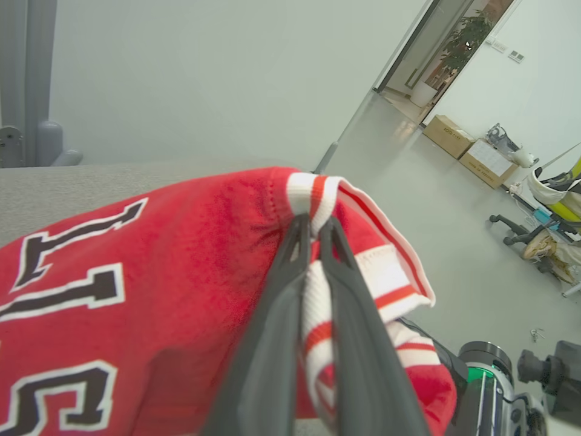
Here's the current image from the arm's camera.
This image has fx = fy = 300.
the point at (573, 280) distance from viewpoint (m)	2.2
the point at (382, 181) distance from viewpoint (m)	2.1
the point at (60, 182) distance from viewpoint (m)	0.3
the point at (428, 45) distance from viewpoint (m)	4.1
the point at (292, 91) distance from viewpoint (m)	0.9
the point at (544, 197) distance from viewpoint (m)	1.9
